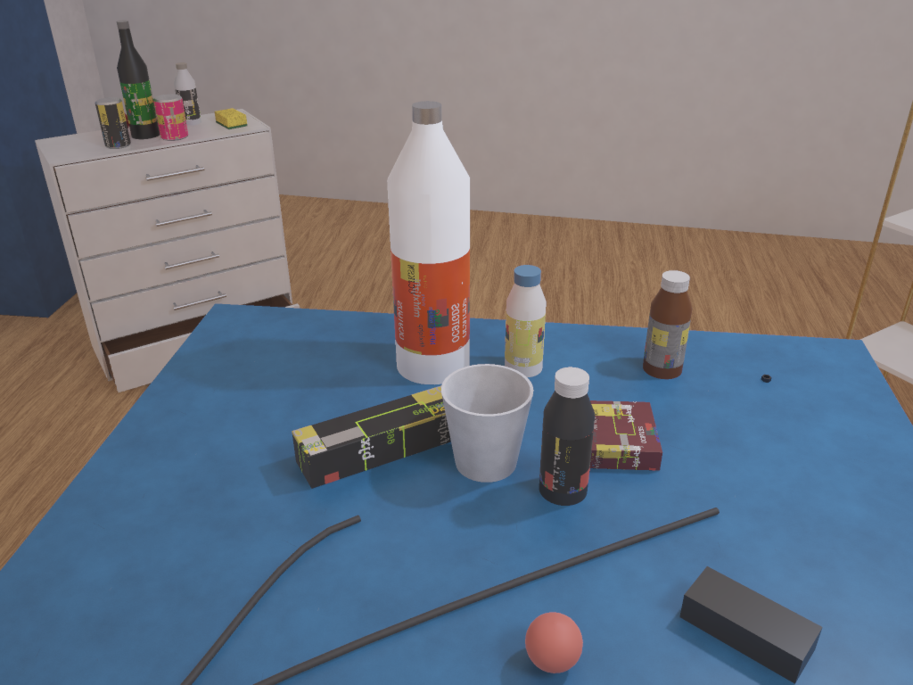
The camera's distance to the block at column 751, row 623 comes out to 61 cm.
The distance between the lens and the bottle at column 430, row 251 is 85 cm.
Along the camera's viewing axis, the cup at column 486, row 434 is 75 cm out.
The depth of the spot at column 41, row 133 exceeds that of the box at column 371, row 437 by 184 cm.
